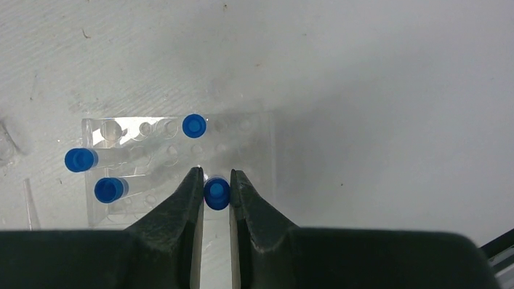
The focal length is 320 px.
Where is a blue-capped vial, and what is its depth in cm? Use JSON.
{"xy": [194, 122], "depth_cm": 16.7}
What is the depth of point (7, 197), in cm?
24.6
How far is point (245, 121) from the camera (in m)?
0.25
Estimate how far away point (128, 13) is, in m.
0.25
